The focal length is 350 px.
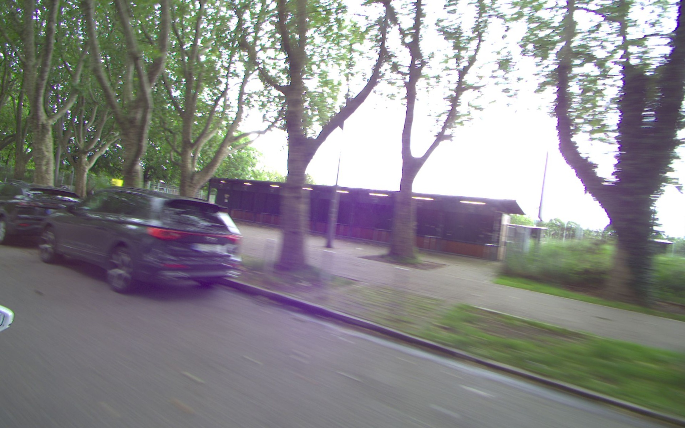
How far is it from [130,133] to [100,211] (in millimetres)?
6770

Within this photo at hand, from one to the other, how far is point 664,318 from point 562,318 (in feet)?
12.6

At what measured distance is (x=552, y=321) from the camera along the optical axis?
708 centimetres

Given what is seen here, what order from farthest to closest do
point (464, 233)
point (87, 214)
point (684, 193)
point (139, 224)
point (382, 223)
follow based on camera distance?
1. point (382, 223)
2. point (464, 233)
3. point (684, 193)
4. point (87, 214)
5. point (139, 224)

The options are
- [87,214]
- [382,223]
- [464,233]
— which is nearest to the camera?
[87,214]

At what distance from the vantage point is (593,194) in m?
10.9

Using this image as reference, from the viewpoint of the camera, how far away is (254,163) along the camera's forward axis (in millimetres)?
44390

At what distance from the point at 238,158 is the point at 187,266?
123 feet

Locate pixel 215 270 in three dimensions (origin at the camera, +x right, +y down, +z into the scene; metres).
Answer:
(-2.15, 0.76, 5.88)

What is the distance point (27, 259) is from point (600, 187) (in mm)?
14929

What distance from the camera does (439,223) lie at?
21.9 metres

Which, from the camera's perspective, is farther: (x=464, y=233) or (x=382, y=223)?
(x=382, y=223)

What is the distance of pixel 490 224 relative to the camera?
20335 millimetres

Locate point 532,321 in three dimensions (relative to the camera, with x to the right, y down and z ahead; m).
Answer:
(3.72, 1.85, 6.95)

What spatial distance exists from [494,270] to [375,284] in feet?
28.2

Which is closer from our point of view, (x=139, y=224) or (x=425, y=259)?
(x=139, y=224)

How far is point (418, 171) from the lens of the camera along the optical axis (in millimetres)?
14053

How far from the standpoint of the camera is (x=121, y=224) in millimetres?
5727

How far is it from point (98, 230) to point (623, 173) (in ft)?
44.8

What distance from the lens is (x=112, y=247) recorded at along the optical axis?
580 centimetres

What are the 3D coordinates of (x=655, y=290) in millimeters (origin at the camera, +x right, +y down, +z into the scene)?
(9688, 2000, 10955)

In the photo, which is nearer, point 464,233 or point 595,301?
point 595,301

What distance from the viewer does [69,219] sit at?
6.69 meters
